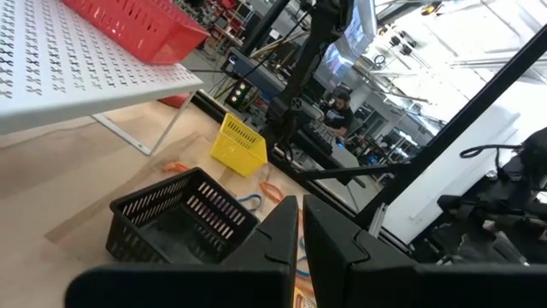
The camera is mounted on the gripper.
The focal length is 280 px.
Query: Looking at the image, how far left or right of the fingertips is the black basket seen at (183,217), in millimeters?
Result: 129 left
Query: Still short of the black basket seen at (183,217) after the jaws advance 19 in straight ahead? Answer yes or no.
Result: No.
